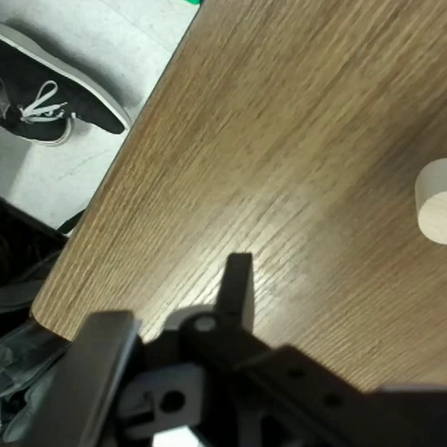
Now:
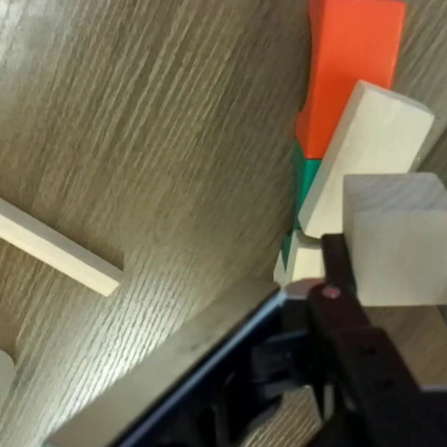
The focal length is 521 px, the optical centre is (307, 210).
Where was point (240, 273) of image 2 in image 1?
out of view
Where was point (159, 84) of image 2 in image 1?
out of view
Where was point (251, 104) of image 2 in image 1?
out of view
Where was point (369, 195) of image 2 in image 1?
out of view
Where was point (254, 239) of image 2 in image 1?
out of view
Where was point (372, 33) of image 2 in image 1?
out of view
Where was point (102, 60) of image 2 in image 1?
out of view
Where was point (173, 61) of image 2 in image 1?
out of view
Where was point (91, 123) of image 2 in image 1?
out of view
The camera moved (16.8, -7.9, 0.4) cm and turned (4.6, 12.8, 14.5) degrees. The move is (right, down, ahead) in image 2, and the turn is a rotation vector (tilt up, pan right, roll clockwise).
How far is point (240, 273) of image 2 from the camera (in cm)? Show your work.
Same point in image 1: out of view, so can't triangulate
Depth by eye ~ 25.8 cm
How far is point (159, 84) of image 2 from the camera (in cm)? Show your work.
Same point in image 1: out of view, so can't triangulate
Depth by eye ~ 20.8 cm
